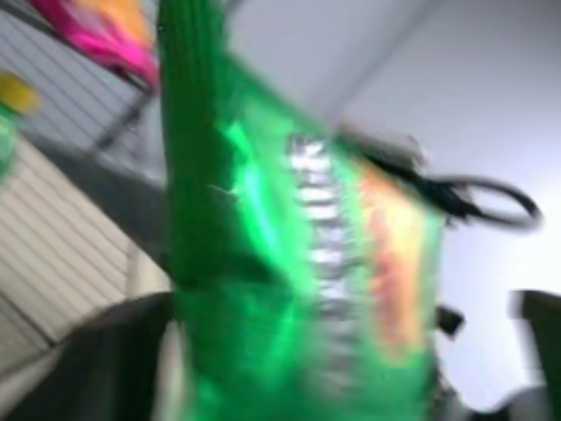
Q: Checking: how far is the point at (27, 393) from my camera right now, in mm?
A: 69 mm
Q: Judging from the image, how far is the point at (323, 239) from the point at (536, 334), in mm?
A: 40 mm
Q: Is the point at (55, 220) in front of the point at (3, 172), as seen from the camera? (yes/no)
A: no
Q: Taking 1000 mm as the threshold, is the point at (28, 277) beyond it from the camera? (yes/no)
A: no
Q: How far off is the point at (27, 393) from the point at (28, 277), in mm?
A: 485 mm
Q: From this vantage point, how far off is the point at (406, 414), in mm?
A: 112 mm
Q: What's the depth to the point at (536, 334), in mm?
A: 96 mm
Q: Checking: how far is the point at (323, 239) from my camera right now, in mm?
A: 100 mm
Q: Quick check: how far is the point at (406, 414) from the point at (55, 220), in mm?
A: 613 mm
